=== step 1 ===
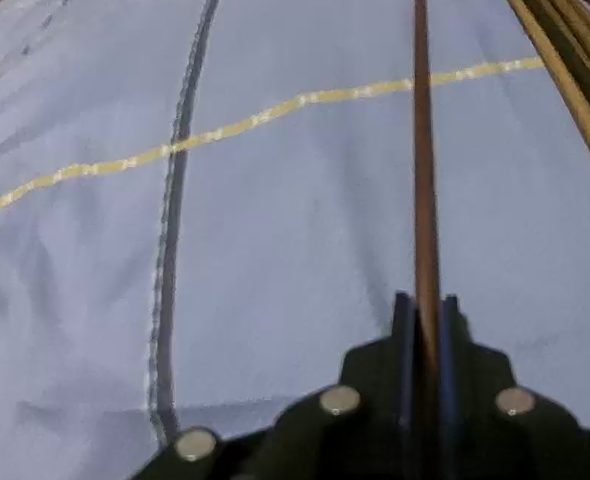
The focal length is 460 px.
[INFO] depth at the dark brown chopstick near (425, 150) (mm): 149
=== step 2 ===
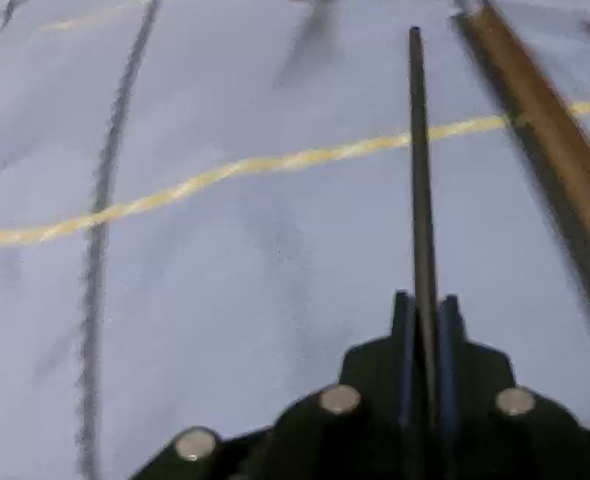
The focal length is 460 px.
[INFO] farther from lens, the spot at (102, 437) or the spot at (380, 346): spot at (102, 437)
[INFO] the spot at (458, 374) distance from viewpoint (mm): 83
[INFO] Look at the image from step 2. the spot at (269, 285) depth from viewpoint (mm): 139
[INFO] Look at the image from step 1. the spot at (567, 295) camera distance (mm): 115
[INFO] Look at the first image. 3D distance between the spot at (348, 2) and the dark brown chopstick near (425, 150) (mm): 104
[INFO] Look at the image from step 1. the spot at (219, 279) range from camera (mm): 148
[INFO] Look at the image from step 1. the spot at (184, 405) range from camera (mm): 131
